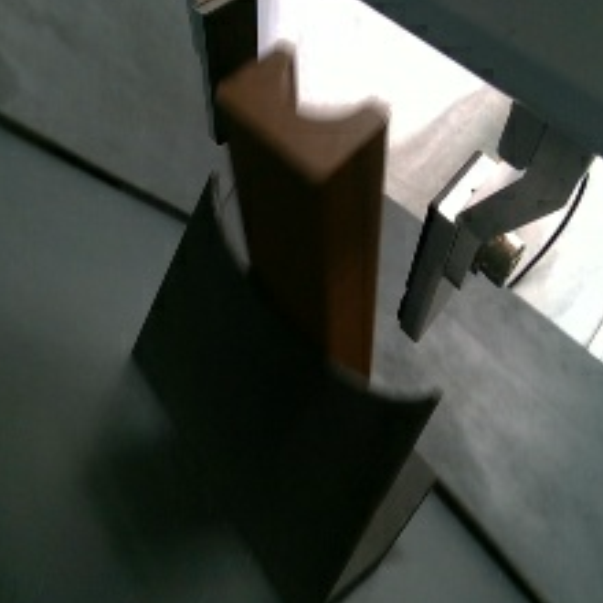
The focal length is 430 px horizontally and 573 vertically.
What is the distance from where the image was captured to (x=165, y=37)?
0.452 meters

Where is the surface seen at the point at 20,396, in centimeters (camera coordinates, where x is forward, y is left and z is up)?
(13.6, 9.1, -2.3)

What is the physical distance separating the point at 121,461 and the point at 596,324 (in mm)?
528

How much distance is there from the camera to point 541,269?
534mm

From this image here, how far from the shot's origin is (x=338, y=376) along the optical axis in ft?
0.482

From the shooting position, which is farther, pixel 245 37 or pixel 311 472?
pixel 245 37

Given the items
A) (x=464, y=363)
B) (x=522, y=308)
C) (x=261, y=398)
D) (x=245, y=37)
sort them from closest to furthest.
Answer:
(x=261, y=398)
(x=245, y=37)
(x=464, y=363)
(x=522, y=308)

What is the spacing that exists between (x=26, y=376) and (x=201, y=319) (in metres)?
0.066

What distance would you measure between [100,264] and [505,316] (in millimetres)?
374

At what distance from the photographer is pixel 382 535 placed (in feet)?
0.685

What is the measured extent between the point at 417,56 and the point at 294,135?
1.980ft

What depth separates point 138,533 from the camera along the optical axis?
0.128 m

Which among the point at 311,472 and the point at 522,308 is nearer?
the point at 311,472

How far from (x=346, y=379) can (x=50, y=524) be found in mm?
92

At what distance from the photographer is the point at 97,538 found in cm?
11.7

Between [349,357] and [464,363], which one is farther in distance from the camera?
[464,363]

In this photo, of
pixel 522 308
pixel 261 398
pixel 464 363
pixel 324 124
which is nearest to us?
pixel 324 124

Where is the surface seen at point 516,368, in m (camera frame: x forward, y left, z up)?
(0.401, -0.198, -0.046)

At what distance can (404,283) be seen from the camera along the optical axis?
17.83 inches

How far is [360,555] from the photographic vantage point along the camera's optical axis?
7.28 inches

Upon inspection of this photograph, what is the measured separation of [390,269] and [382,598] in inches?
12.11

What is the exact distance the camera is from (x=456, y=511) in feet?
1.099

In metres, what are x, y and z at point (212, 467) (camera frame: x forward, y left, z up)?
(0.169, 0.035, -0.049)
